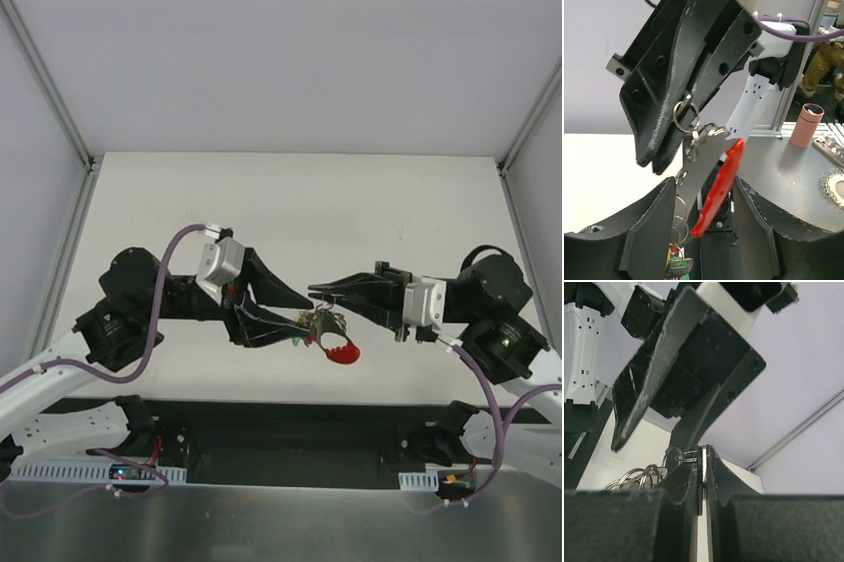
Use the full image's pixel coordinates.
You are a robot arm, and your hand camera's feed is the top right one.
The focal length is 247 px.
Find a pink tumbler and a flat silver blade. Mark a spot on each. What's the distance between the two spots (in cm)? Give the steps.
Pink tumbler: at (810, 124), depth ≈ 75.0 cm
Flat silver blade: at (702, 163), depth ≈ 15.5 cm
Difference across the image ≈ 33.6 cm
Depth difference = 75.0 − 15.5 = 59.5 cm
Straight-line distance = √(difference across the image² + depth difference²) = √(33.6² + 59.5²) = 68.3 cm
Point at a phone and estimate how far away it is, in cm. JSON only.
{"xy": [836, 150], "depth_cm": 79.9}
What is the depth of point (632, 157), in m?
0.71
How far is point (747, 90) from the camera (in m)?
0.51
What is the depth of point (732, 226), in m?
0.57
